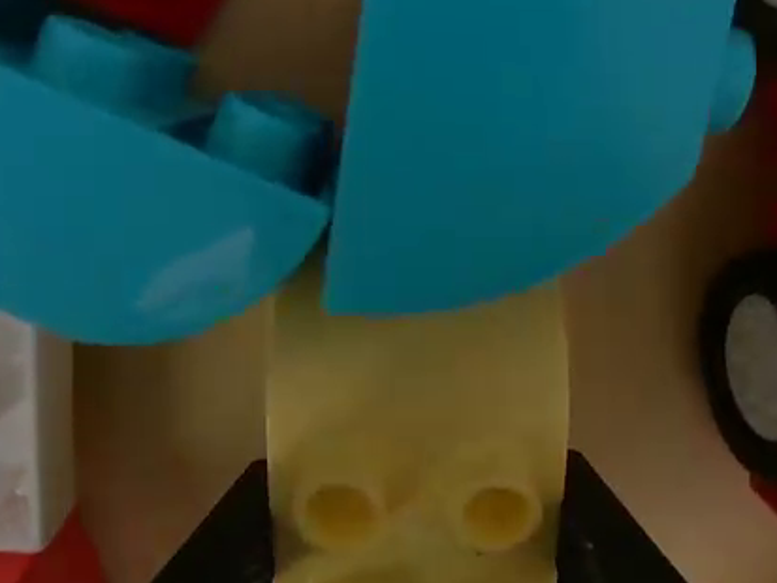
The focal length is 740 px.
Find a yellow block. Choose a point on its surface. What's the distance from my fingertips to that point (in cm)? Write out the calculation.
Where the fingertips would meet: at (414, 499), depth ≈ 9.5 cm
Yellow block: at (418, 427), depth ≈ 7.6 cm
Forward = object depth − fingertip depth = 7.6 − 9.5 = -1.9 cm
Right of the fingertips ≈ 0.0 cm
Down from the fingertips ≈ -1.4 cm
Total distance = √(forward² + right² + down²) = √((-1.9)² + 0.0² + (-1.4)²) = 2.4 cm
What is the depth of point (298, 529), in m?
0.075
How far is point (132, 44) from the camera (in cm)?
6.6
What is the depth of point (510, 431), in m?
0.076
